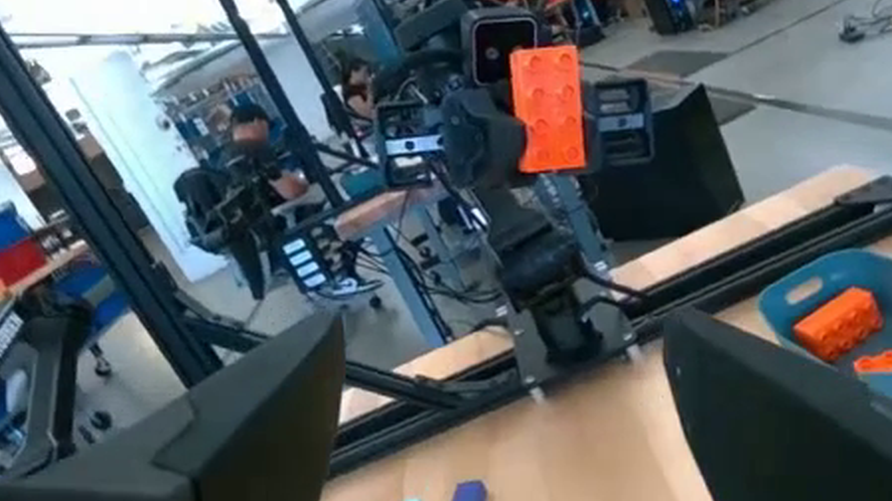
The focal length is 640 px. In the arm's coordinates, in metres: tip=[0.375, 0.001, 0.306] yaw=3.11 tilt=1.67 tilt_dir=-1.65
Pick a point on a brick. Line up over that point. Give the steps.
Brick: at (547, 108)
Where the gripper would land: below the image
Offset right in the image: about 0.047 m
Offset up in the image: about 0.270 m
Image right, in the arm's axes = (cos(yaw), sin(yaw)) = (cos(3.11), sin(3.11)) = (-1.000, 0.032)
Image up, in the arm's axes = (-sin(yaw), cos(yaw)) = (-0.032, -1.000)
Move = offset right * image right + offset up * image up = 0.047 * (-1.000, 0.032) + 0.270 * (-0.032, -1.000) = (-0.056, -0.268) m
Target = tip + move = (0.375, 0.001) + (-0.056, -0.268) = (0.319, -0.267) m
Distance to move = sqrt((-0.056)^2 + (-0.268)^2) = 0.274 m
Lined up before the move (within 0.02 m)? 0.274 >= 0.02, so no
